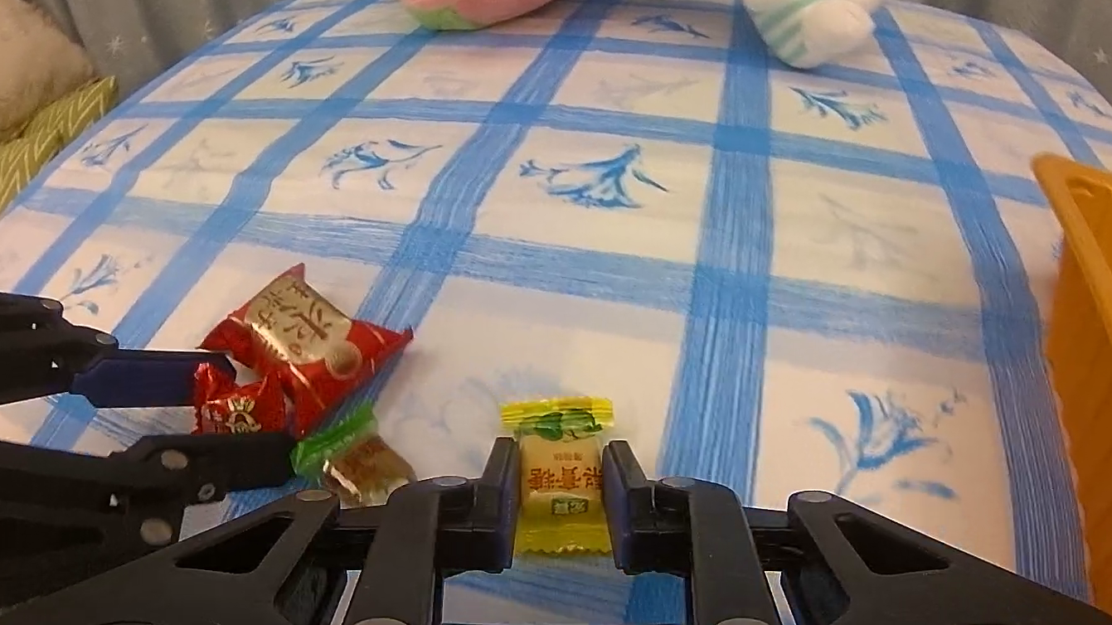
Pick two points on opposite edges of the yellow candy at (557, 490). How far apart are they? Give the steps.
Physical span ≈ 3.8 cm
Endpoints: (557, 399), (557, 556)
Apparent span = 556 - 399 = 157 px
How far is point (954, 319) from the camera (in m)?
0.201
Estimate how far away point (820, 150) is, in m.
0.281
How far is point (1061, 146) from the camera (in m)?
0.289
